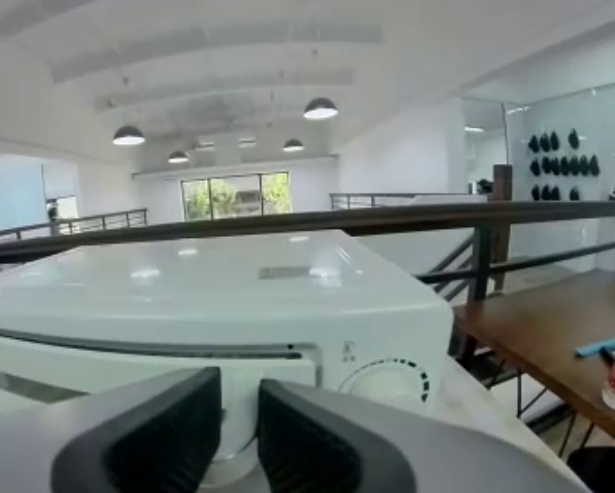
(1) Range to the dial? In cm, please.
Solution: Approx. 13.3 cm
